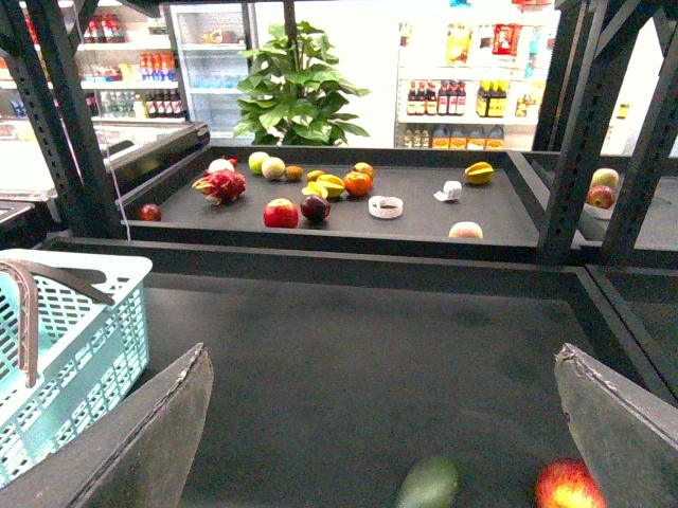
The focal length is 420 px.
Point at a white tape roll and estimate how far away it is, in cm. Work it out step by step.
Position in the image: (382, 206)
Edges: (369, 207), (402, 207)
Span in the image = 402 − 369 = 33 px
Physical span ≈ 9.3 cm
Distance = focal length × physical span ÷ span in the image = 420 × 9.3 ÷ 33 = 118.4 cm
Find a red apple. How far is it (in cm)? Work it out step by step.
Position in the image: (281, 214)
Edges: (264, 212), (298, 213)
Span in the image = √((298 − 264)² + (213 − 212)²) = 34 px
Physical span ≈ 8.7 cm
Distance = focal length × physical span ÷ span in the image = 420 × 8.7 ÷ 34 = 107.5 cm
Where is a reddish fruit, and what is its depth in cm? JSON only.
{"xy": [149, 212], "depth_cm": 111.0}
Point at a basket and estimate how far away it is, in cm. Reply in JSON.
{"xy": [92, 344], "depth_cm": 52.2}
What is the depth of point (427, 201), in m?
1.276
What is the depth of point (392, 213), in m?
1.184
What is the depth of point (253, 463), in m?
0.548
